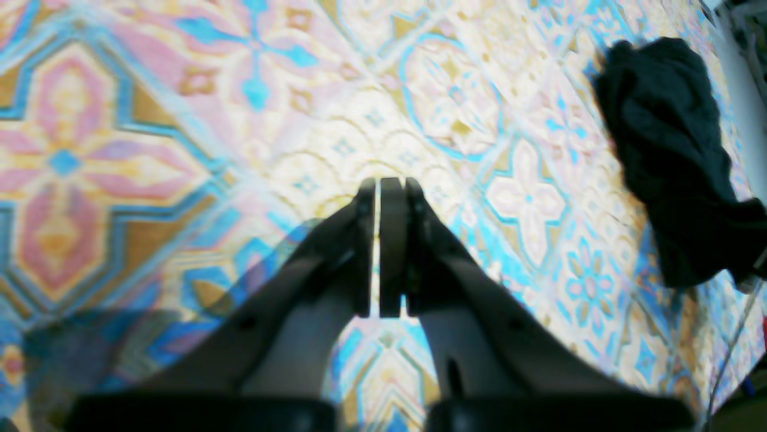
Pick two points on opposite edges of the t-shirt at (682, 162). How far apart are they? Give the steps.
Real size ≈ 23.9 cm
Edge pixels: (638, 47), (724, 269)
Size in the image = √((724 − 638)² + (269 − 47)²) = 238 px
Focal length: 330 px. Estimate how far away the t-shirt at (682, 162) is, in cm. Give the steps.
Distance from the camera = focal length × real size / size in the image = 330 × 23.9 / 238 = 33.1 cm
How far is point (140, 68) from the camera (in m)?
0.13
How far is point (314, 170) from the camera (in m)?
0.16
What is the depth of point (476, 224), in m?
0.20
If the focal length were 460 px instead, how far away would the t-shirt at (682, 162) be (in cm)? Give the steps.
Distance from the camera = focal length × real size / size in the image = 460 × 23.9 / 238 = 46.2 cm
